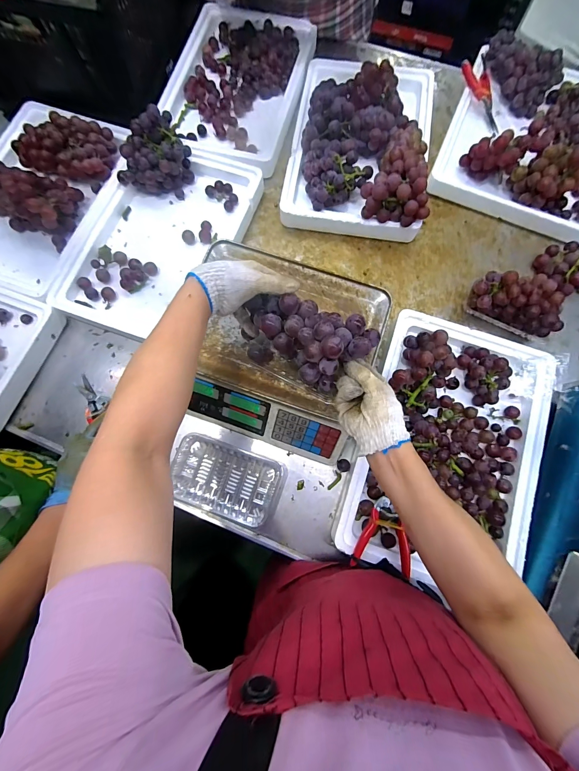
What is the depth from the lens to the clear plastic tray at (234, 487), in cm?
53.7
